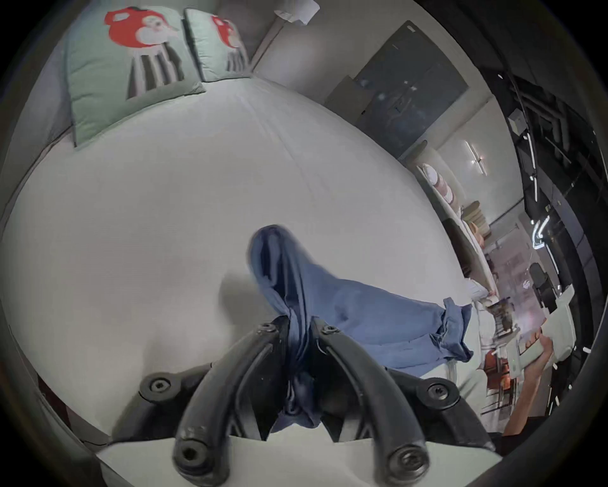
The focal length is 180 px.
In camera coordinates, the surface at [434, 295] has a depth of 41.0 centimeters.
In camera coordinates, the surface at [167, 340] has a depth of 11.4 centimeters.
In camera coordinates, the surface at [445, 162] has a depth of 241.1 centimeters.
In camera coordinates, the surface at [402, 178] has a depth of 91.0 centimeters.
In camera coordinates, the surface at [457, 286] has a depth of 58.5 centimeters.
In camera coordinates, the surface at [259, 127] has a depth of 38.6 centimeters.
